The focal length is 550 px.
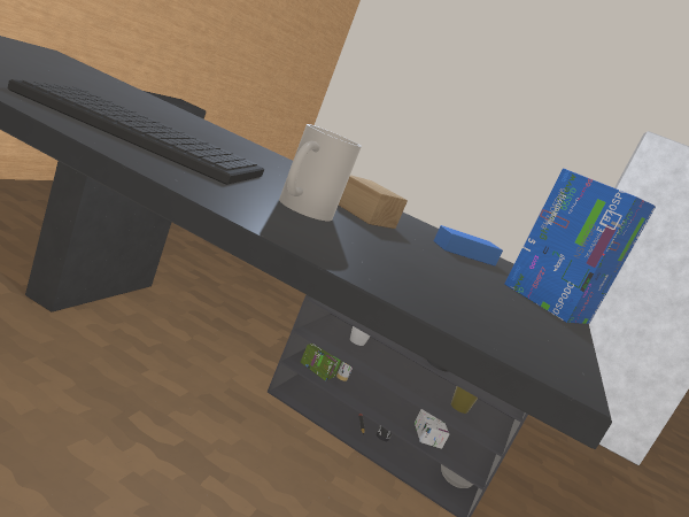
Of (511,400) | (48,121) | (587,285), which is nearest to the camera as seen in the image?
(511,400)

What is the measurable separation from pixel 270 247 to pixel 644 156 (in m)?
2.506

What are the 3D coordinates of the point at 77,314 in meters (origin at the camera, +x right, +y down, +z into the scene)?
(-0.988, 0.206, 2.038)

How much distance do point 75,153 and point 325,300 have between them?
1.041 ft

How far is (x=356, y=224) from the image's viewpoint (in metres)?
0.732

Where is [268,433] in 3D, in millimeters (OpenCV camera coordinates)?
(-252, 578, 1813)

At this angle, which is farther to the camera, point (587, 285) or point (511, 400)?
point (587, 285)

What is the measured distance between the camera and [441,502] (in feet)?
5.949

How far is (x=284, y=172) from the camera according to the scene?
2.907ft

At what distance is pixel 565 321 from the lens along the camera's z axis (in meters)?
0.672

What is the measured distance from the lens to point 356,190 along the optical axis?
0.784 m

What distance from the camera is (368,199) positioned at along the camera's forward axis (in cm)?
76.8

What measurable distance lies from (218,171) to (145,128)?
0.420ft

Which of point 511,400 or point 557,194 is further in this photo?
point 557,194

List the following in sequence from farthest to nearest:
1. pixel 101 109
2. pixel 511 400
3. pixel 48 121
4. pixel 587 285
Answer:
pixel 101 109, pixel 587 285, pixel 48 121, pixel 511 400

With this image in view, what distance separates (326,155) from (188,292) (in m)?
2.063

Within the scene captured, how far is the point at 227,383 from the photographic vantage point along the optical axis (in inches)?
78.60

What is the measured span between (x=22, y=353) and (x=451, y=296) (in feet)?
5.296

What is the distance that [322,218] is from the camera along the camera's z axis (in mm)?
676

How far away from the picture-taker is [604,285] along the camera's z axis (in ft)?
2.251

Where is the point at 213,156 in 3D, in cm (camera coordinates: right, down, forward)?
(-16.6, -12.8, 69.4)

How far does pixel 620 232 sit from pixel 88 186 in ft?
5.645
